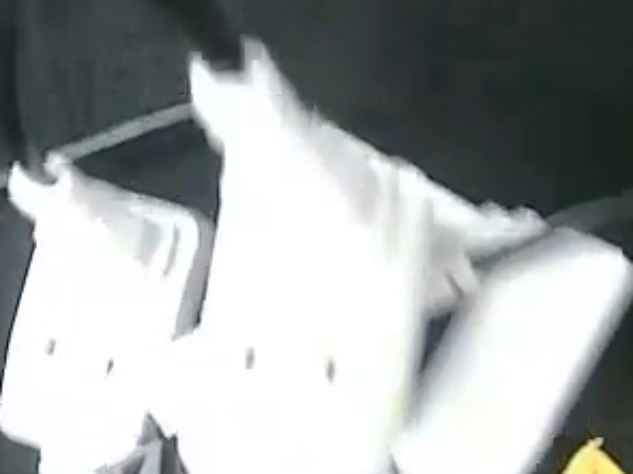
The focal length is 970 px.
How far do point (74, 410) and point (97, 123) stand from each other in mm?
60

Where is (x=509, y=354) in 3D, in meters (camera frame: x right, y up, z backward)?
(0.032, -0.020, -0.164)

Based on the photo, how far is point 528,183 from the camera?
192mm

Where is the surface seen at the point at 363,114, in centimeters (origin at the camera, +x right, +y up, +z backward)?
(0.9, 2.4, -19.5)

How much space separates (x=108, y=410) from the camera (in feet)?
0.576

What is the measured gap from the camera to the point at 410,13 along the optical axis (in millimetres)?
195

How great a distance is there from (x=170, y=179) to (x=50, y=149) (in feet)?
0.086

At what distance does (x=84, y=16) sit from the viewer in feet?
0.655

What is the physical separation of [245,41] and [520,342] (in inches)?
3.14

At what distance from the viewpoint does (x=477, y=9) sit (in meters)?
0.194

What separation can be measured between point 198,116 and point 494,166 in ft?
0.193

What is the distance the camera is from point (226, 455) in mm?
167

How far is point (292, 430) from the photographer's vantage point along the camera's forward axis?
0.164 meters

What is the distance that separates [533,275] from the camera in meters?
0.163

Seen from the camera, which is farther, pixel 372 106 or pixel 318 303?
pixel 372 106

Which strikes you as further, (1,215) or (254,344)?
(1,215)

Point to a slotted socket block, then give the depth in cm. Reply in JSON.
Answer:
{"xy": [97, 324], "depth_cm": 17.2}
